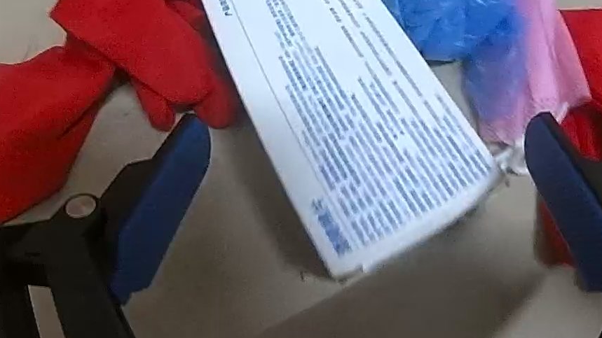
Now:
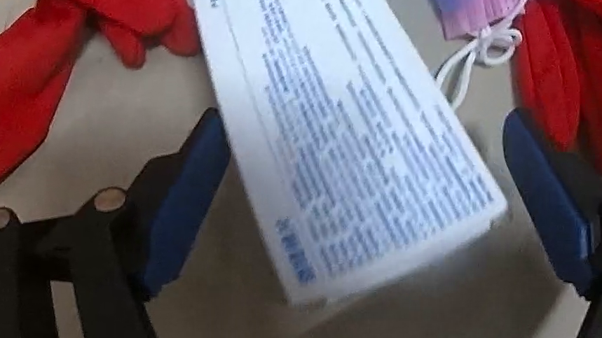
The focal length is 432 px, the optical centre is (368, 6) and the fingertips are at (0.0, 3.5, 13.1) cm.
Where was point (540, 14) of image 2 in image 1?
[573, 127]
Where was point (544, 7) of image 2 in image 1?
[577, 121]
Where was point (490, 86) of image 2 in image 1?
[516, 194]
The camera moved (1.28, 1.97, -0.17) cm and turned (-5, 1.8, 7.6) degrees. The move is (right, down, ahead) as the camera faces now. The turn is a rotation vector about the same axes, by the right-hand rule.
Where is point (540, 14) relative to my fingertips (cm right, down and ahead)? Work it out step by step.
Same point in image 1: (573, 127)
Lens distortion: too large to triangulate
Estimated depth ≈ 15.2 cm
Right of the camera ≈ 6.4 cm
Down from the camera ≈ 0.3 cm
Offset = (right, down, depth) - fingertips = (6.4, 0.3, 15.2) - (0.0, 3.5, 13.1) = (6.4, -3.2, 2.1) cm
Between the fingers? no
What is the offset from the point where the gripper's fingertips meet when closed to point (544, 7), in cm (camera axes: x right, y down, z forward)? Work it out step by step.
Same point in image 1: (577, 121)
Lens distortion: too large to triangulate
Estimated depth ≈ 15.3 cm
Right of the camera ≈ 6.6 cm
Down from the camera ≈ 0.0 cm
Offset = (right, down, depth) - fingertips = (6.6, 0.0, 15.3) - (0.0, 3.5, 13.1) = (6.6, -3.5, 2.2) cm
Between the fingers? no
